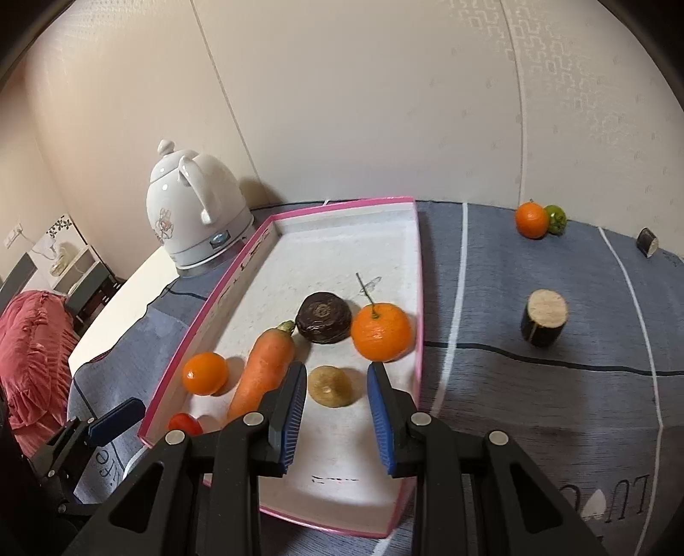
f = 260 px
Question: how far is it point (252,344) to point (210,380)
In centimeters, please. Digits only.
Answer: 5.1

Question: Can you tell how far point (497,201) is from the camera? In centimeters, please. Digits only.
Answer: 26.3

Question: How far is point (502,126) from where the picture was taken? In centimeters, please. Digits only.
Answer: 19.5

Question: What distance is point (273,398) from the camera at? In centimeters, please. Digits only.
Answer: 9.1

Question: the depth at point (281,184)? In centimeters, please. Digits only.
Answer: 38.6

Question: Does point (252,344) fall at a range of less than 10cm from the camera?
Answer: no

